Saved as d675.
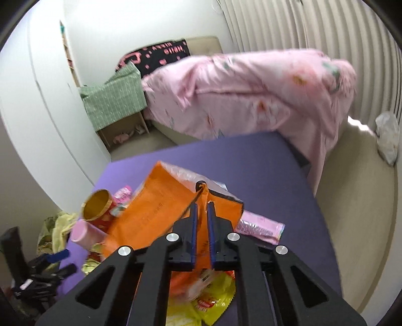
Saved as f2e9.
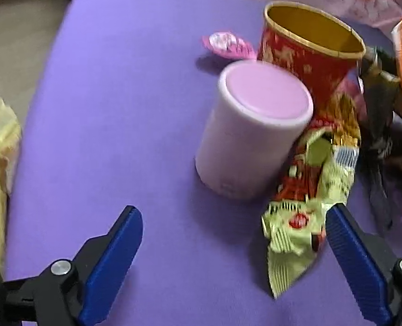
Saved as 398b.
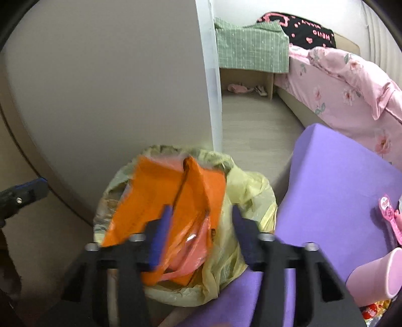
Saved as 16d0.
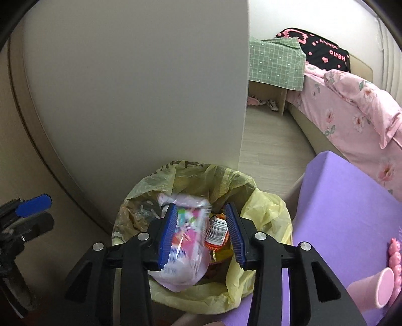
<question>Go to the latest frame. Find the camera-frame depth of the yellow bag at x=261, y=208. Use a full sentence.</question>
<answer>The yellow bag at x=261, y=208 is at a depth of 0.188 m.</answer>
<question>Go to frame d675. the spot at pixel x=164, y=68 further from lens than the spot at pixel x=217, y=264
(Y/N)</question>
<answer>Y</answer>
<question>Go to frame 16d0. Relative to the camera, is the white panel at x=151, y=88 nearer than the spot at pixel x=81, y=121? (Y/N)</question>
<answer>Y</answer>
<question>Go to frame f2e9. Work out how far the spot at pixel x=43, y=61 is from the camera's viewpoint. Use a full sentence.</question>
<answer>The distance between the lens and the spot at pixel x=43, y=61 is 0.944 m.</answer>
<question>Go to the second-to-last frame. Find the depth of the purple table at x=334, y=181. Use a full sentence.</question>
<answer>From the lens, the purple table at x=334, y=181 is about 0.164 m away.</answer>
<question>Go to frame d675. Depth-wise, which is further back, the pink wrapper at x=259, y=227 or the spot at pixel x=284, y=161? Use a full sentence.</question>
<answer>Of the pink wrapper at x=259, y=227 and the spot at pixel x=284, y=161, the more remote from the camera is the spot at pixel x=284, y=161.</answer>
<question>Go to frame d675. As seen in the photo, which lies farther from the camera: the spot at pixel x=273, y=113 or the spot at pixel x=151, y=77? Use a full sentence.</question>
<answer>Of the spot at pixel x=273, y=113 and the spot at pixel x=151, y=77, the one sitting further away is the spot at pixel x=151, y=77.</answer>
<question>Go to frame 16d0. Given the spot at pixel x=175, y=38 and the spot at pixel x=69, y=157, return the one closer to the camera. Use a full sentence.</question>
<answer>Weighing the spot at pixel x=175, y=38 against the spot at pixel x=69, y=157 for camera distance, the nearer is the spot at pixel x=175, y=38.</answer>
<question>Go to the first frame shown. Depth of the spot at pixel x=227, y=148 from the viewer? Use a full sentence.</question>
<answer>The distance from the camera to the spot at pixel x=227, y=148 is 0.361 m.</answer>
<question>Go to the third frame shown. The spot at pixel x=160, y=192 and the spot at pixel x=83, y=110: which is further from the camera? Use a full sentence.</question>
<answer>Of the spot at pixel x=160, y=192 and the spot at pixel x=83, y=110, the camera is farther from the spot at pixel x=83, y=110.</answer>
